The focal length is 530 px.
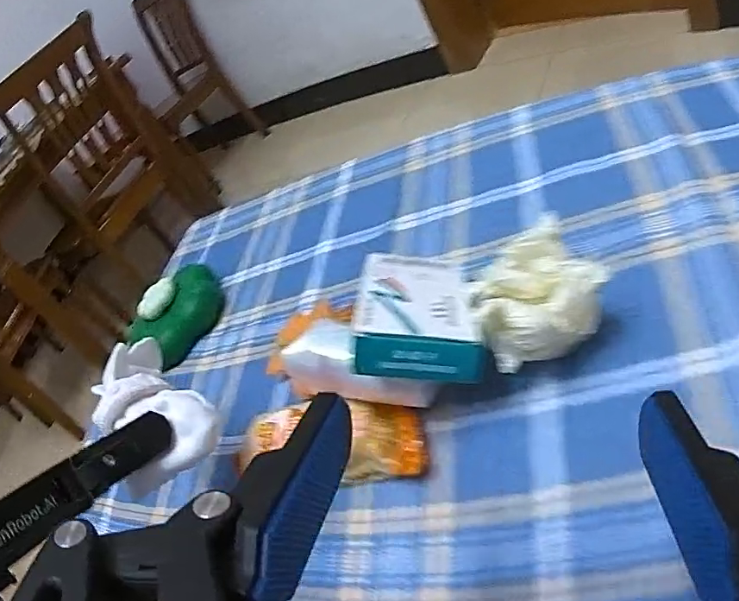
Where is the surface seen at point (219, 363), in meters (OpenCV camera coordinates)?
(-0.106, 0.044, 0.361)

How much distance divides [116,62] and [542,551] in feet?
5.84

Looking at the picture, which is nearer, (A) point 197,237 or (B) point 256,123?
(A) point 197,237

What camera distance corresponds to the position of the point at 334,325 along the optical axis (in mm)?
252

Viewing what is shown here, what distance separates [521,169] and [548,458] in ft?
0.66

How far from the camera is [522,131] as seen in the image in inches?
14.00

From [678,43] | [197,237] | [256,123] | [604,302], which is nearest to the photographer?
[604,302]

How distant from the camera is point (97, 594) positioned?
69 mm

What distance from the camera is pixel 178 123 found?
6.570 ft

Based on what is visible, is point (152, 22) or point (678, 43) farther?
point (152, 22)

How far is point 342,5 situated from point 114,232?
116.2cm

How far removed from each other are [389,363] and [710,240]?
0.533ft

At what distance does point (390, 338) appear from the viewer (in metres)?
0.20

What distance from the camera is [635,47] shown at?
4.573 ft

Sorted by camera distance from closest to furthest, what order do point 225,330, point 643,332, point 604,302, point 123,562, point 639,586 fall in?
point 123,562 < point 639,586 < point 643,332 < point 604,302 < point 225,330

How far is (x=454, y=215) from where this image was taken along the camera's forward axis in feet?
1.08

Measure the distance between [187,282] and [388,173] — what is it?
0.18m

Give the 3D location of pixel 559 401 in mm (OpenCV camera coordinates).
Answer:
(78, 44, 210)

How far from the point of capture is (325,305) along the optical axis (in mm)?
327

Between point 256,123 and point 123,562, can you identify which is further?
point 256,123

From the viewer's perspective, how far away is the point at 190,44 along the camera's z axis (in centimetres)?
212.3

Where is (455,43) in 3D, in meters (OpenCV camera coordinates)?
(0.282, -0.935, 1.759)

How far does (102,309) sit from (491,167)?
187.8 centimetres
